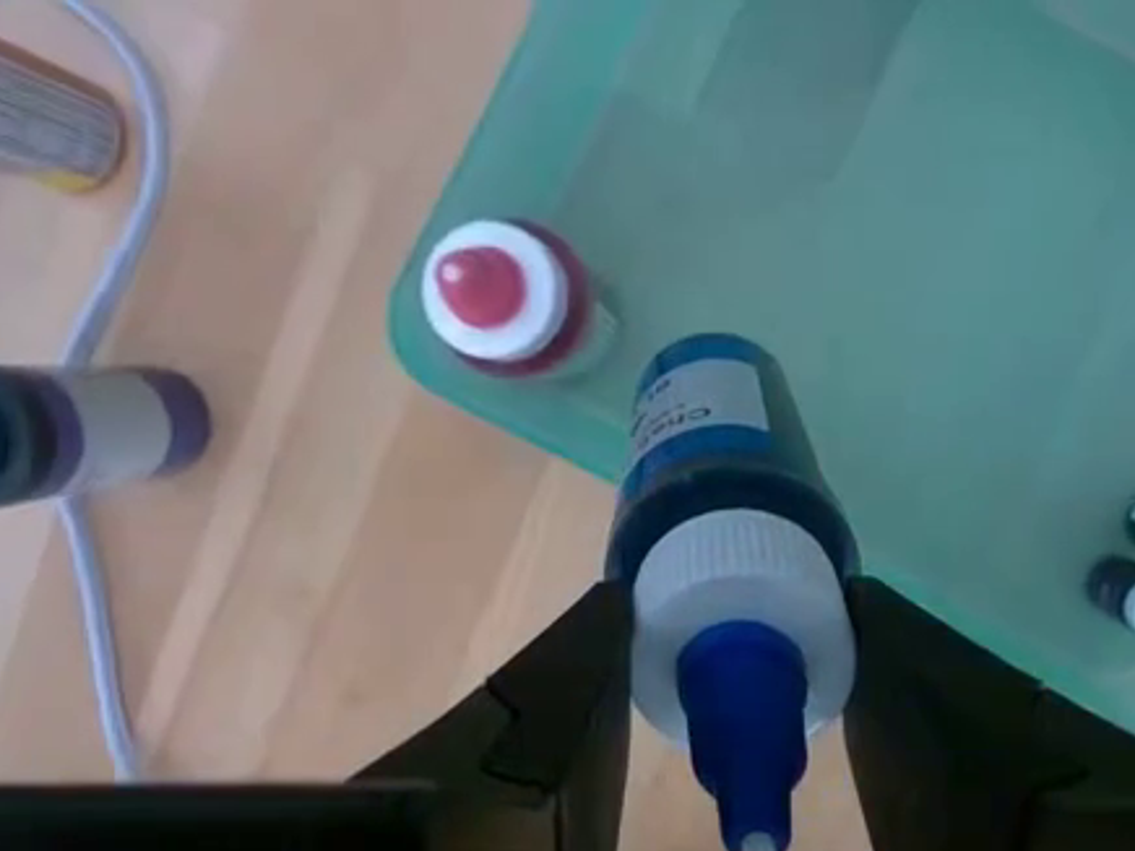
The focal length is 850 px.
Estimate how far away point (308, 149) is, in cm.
25.7
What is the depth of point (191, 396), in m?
0.260
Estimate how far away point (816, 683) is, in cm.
9.5
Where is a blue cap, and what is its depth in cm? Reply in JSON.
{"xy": [740, 659], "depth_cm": 8.9}
